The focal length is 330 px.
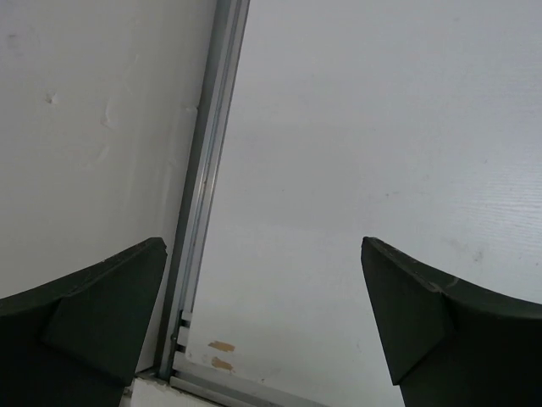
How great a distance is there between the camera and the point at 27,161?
27.8 cm

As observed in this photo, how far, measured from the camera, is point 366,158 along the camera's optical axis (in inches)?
13.28

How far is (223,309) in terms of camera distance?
1.200 feet

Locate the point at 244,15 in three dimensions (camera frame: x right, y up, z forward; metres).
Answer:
(-0.038, 0.253, 0.433)

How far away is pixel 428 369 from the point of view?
8.6cm

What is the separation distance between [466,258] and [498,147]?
10.3 cm

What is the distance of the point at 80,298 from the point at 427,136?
0.320 m

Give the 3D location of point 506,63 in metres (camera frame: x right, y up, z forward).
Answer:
(0.215, 0.134, 0.303)

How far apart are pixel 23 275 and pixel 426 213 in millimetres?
364

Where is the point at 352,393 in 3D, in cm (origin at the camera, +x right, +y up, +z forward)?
(7.3, -17.0, 30.3)

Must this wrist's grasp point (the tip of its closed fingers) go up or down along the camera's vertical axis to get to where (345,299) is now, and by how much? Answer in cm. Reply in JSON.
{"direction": "down", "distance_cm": 7.2}

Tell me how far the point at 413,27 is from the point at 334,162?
0.534 feet

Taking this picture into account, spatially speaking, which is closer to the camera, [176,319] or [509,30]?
[509,30]

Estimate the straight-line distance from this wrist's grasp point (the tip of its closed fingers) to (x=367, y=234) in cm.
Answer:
20.0

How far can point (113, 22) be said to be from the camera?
34.6 centimetres

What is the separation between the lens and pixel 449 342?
75 millimetres

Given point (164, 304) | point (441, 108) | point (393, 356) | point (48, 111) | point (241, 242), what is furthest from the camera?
point (164, 304)

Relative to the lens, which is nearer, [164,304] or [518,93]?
[518,93]

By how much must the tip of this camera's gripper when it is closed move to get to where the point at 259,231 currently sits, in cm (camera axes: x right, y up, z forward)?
(-0.9, -0.9, 21.7)

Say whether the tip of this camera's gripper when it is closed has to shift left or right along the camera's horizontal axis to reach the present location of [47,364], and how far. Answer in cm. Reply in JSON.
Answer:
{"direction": "left", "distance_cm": 4.6}

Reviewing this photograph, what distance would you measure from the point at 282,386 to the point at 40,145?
12.48 inches

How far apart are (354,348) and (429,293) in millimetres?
253

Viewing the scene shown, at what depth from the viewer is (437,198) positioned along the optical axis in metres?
0.307

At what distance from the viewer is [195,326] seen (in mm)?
374

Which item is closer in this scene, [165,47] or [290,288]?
[290,288]

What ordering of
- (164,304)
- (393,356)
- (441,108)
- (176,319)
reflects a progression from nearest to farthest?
(393,356)
(441,108)
(176,319)
(164,304)

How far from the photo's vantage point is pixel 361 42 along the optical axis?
361mm
